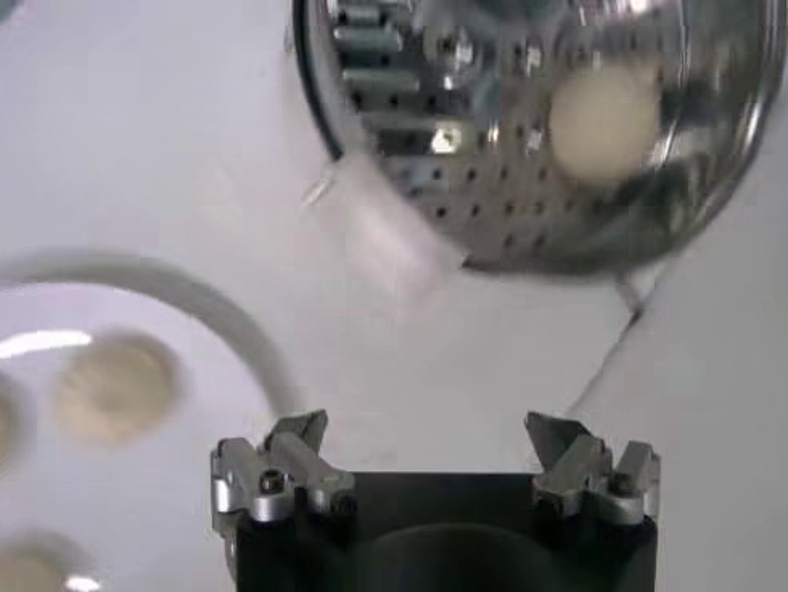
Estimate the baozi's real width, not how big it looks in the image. Roughly 69 mm.
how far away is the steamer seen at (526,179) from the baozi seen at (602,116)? It comes to 60 mm.
